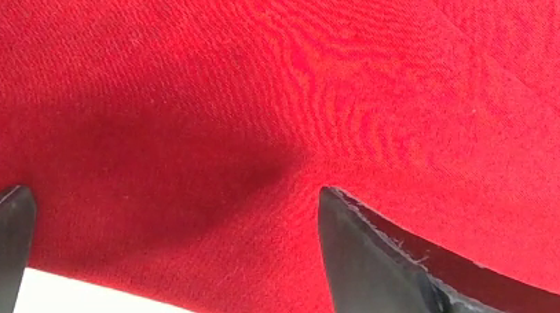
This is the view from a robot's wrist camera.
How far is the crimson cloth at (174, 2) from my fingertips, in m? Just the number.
0.053
